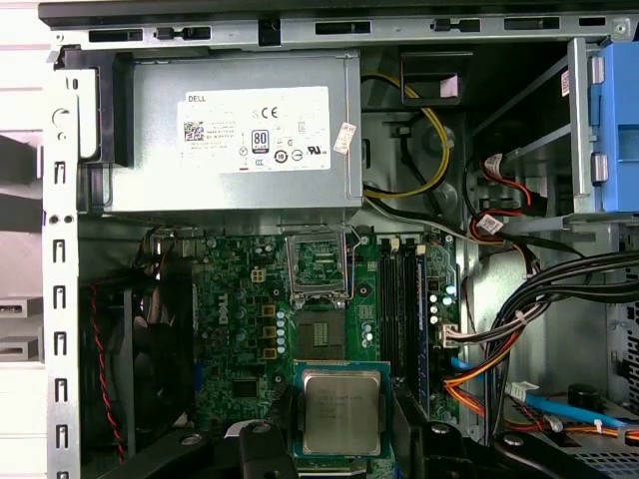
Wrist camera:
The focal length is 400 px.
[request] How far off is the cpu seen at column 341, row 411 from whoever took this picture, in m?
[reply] About 0.151 m.
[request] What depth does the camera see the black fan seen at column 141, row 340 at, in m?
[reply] About 0.220 m.
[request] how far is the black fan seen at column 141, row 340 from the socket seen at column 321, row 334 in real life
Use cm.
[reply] About 15.8 cm.
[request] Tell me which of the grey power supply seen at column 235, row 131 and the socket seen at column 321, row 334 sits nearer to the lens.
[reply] The grey power supply.
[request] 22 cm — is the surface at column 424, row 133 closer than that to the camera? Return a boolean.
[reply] False
